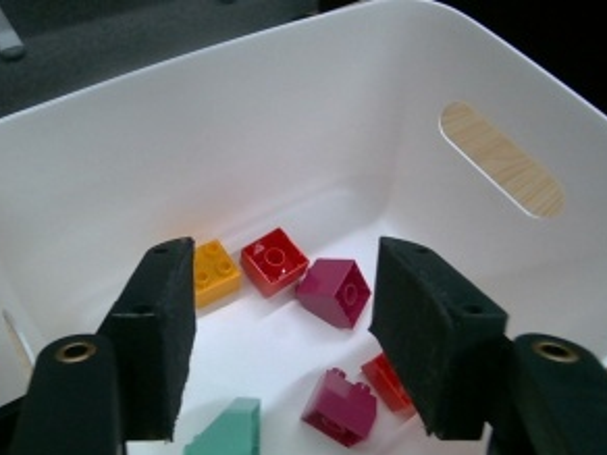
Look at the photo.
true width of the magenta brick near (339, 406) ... 0.036 metres
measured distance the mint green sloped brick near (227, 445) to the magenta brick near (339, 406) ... 0.062 metres
